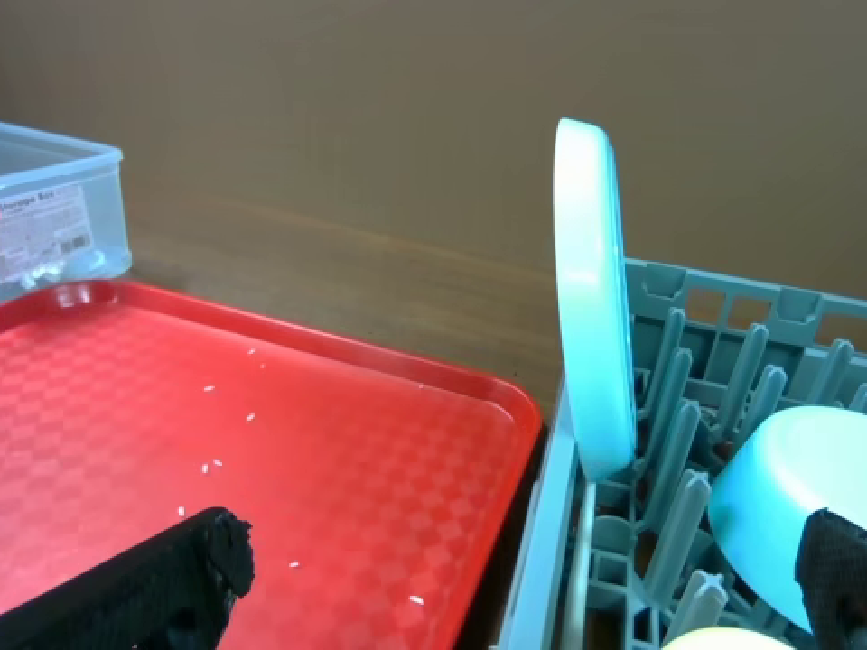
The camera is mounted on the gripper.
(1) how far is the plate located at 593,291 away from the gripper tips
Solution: approximately 0.102 m
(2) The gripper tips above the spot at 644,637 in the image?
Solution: yes
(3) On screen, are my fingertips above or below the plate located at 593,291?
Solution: below
